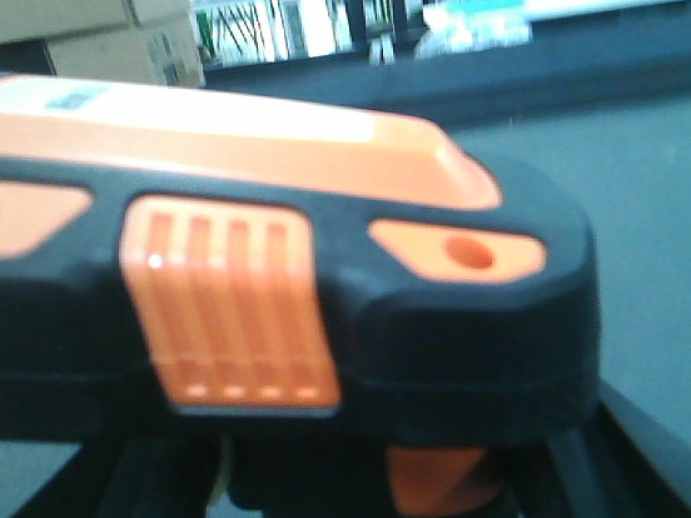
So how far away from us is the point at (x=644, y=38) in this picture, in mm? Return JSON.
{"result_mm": 666}

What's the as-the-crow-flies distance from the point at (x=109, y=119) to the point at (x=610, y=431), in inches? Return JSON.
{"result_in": 3}

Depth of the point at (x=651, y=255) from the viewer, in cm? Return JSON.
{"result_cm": 40}

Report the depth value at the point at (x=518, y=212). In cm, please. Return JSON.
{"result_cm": 7}

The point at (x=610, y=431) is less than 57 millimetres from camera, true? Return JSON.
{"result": false}

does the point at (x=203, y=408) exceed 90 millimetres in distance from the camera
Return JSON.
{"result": false}

